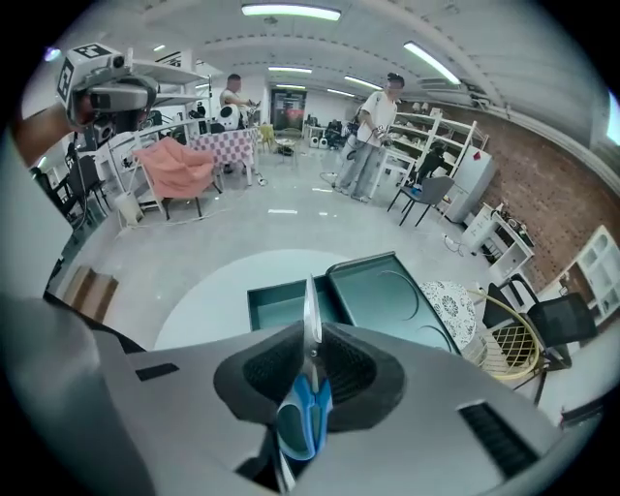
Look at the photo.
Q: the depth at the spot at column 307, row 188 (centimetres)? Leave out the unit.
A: 224.5
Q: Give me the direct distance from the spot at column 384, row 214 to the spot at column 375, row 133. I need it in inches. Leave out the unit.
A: 44.6
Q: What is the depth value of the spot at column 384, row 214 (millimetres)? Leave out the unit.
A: 2027
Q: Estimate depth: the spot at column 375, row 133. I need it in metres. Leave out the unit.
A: 1.492
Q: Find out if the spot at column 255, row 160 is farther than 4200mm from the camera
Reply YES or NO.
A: NO
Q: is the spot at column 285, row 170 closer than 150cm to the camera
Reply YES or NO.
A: NO
